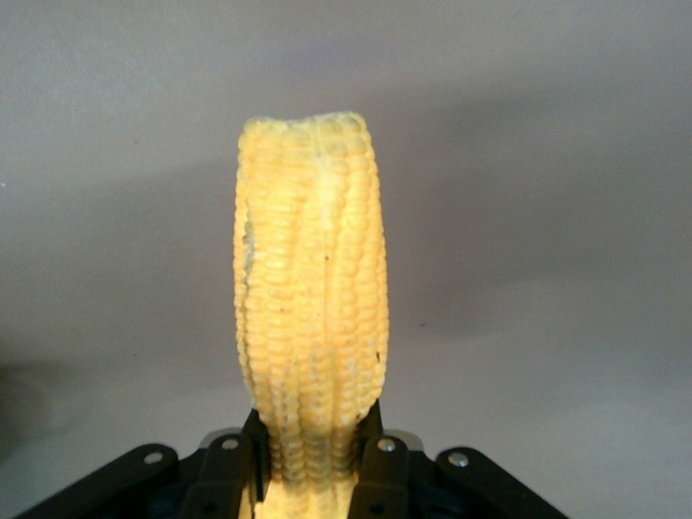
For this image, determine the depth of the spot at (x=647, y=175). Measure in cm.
28.2 centimeters.

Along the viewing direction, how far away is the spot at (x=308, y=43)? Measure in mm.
237 millimeters.

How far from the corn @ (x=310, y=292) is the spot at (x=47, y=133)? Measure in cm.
23.1 centimeters.

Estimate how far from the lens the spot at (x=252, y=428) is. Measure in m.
0.128 meters.

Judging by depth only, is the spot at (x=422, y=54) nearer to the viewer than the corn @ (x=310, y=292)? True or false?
False.

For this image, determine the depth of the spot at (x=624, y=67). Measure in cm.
25.3 centimeters.

